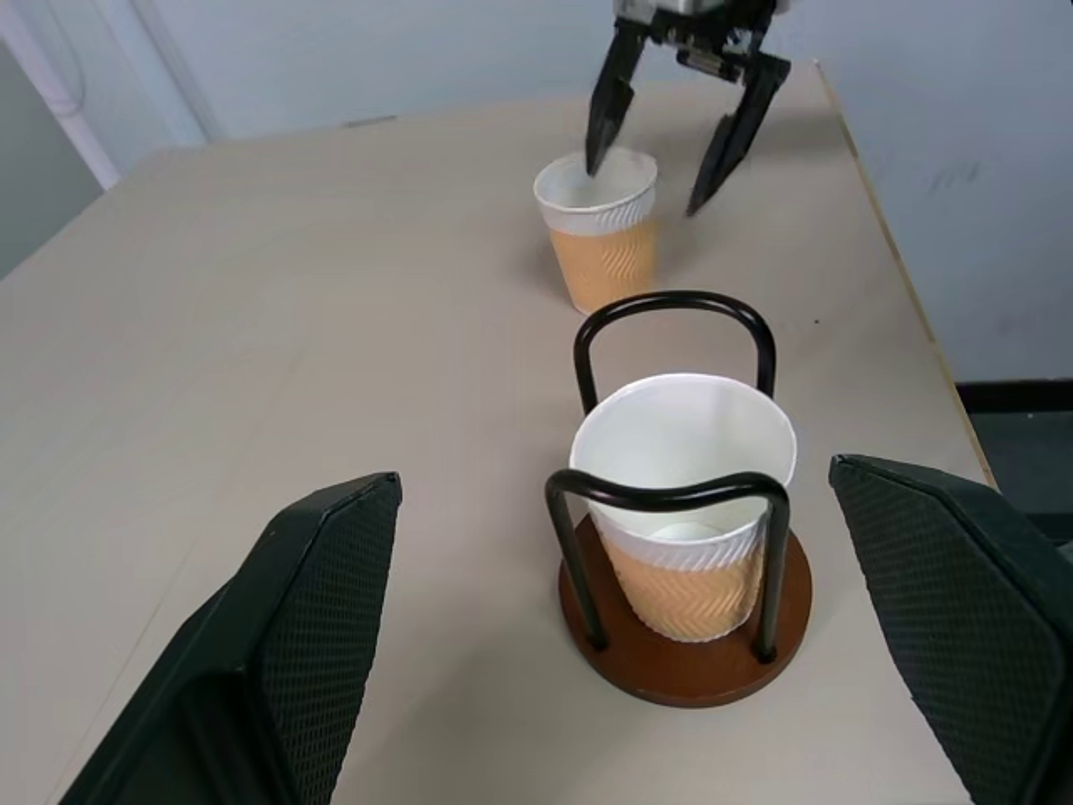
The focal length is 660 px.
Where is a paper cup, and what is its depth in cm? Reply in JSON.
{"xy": [601, 225], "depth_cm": 36.7}
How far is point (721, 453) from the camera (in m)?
0.25
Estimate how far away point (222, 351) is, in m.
0.45
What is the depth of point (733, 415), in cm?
23.4
